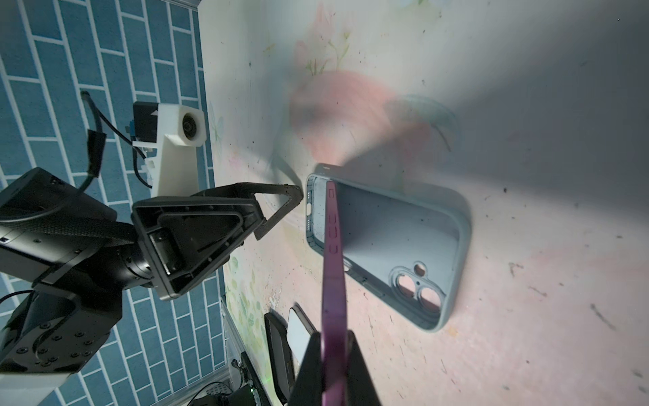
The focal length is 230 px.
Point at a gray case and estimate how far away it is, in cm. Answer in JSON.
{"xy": [402, 234], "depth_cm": 16.0}
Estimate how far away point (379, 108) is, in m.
0.159
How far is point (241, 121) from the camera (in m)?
0.366
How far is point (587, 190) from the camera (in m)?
0.090
